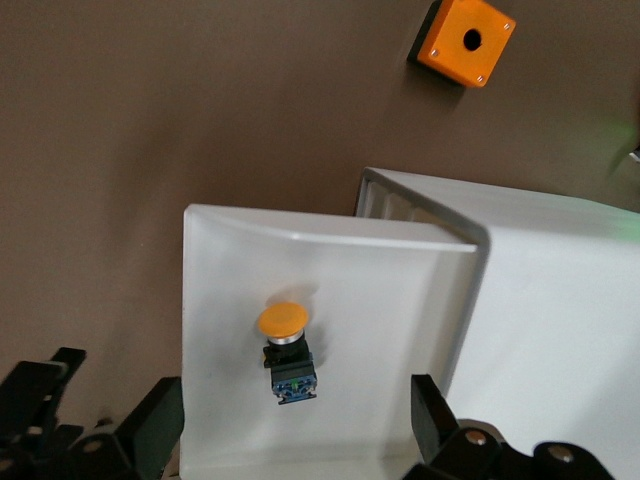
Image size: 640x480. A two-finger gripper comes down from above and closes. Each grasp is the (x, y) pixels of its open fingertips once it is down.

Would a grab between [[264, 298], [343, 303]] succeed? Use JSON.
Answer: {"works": false, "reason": "slips"}

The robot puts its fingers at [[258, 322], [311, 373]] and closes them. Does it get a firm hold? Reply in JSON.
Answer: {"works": false, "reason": "too_narrow"}

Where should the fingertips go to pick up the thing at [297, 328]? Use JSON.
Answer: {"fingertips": [[250, 356], [323, 342]]}

